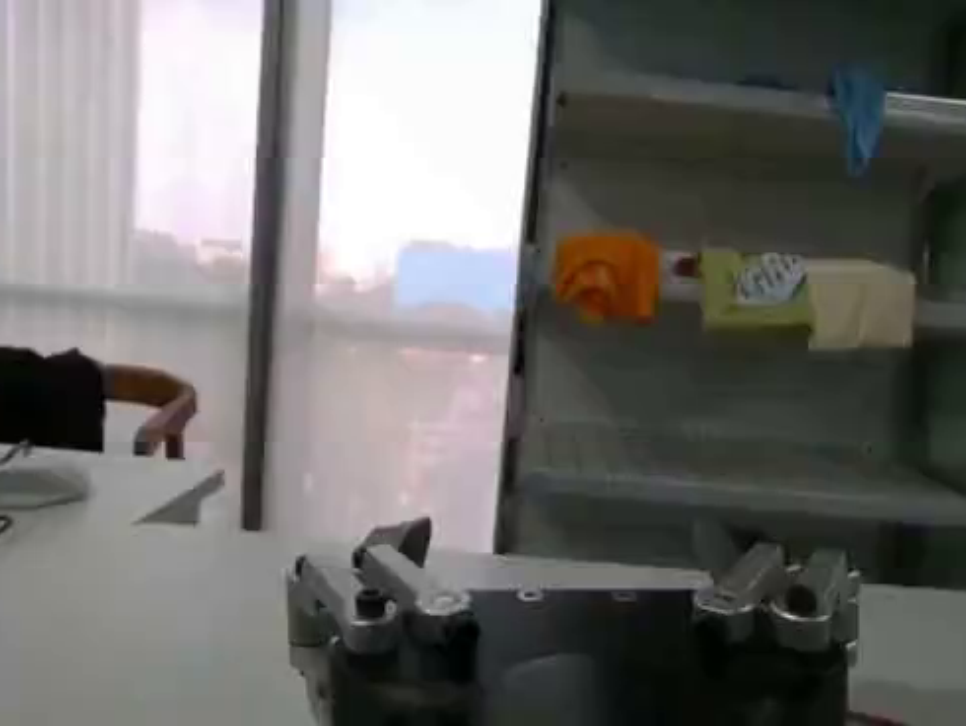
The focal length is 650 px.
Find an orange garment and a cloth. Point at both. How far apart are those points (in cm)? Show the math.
Orange garment: at (606, 273), depth: about 112.0 cm
Cloth: at (854, 83), depth: about 114.0 cm
Difference in the image plane: about 55.7 cm
Depth difference = 114.0 - 112.0 = 2.0 cm
Distance = sqrt(difference in the image plane^2 + depth difference^2) = sqrt(55.7^2 + 2.0^2) = 55.7 cm
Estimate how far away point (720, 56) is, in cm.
150.7
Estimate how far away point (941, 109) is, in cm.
117.8
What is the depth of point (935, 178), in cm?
149.4
